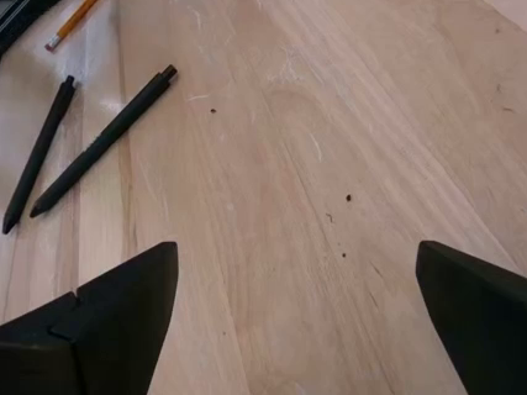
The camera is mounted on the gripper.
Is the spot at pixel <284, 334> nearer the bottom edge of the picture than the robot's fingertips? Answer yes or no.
yes
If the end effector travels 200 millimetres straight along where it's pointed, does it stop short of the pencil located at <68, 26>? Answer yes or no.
yes
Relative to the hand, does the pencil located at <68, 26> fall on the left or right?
left
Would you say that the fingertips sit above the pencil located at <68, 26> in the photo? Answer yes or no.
no
